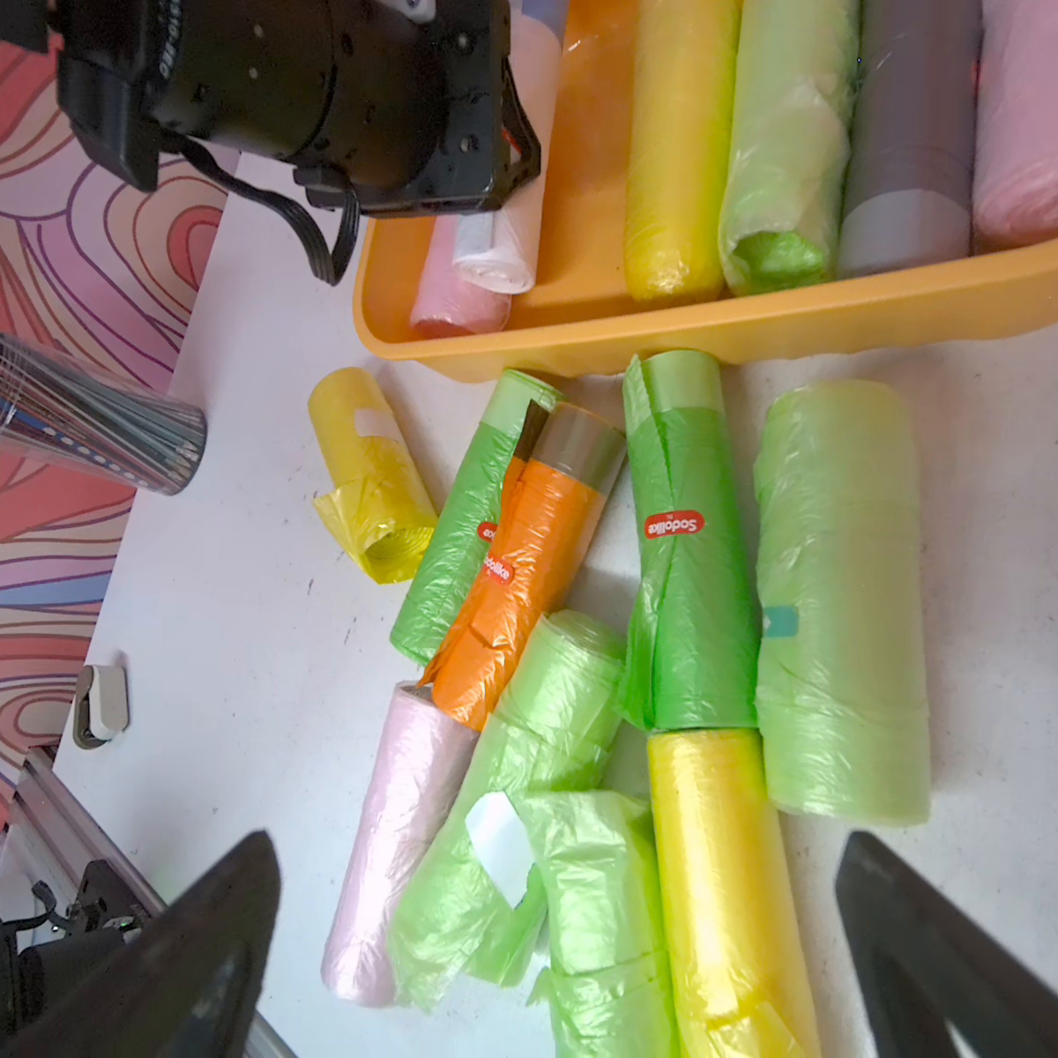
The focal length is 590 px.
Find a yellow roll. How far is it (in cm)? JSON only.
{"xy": [740, 972], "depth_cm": 19.4}
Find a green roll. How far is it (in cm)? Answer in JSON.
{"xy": [840, 692], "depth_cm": 19.0}
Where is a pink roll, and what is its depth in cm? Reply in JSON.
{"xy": [422, 762], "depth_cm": 28.1}
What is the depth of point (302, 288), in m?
0.519
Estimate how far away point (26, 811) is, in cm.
58.2
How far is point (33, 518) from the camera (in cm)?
59.3
